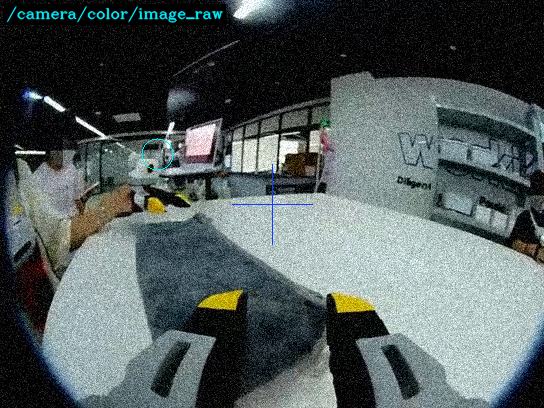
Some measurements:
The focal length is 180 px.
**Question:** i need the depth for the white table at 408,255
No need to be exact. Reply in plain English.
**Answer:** The white table at 408,255 sits 13 inches from the camera.

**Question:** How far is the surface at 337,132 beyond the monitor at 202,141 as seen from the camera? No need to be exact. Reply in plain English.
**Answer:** The depth of the surface at 337,132 exceeds that of the monitor at 202,141 by 67 inches.

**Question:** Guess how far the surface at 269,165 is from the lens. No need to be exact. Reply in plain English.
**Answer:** The camera depth at the surface at 269,165 is 187 inches.

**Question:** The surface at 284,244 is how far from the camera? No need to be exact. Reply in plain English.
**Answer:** The surface at 284,244 lies at roughly 15 inches from the camera.

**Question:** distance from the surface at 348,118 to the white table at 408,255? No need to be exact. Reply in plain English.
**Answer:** Taking depth into account, the surface at 348,118 and the white table at 408,255 are 105 inches apart.

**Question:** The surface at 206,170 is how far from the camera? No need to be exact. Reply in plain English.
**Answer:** The surface at 206,170 appears at a camera distance of 29 inches.

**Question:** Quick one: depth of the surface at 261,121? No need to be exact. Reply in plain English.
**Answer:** In this image, the depth of the surface at 261,121 is roughly 187 inches.

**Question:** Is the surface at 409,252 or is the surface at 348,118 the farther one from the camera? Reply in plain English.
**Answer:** Between the surface at 409,252 and the surface at 348,118, the object deeper in the scene is the surface at 348,118.

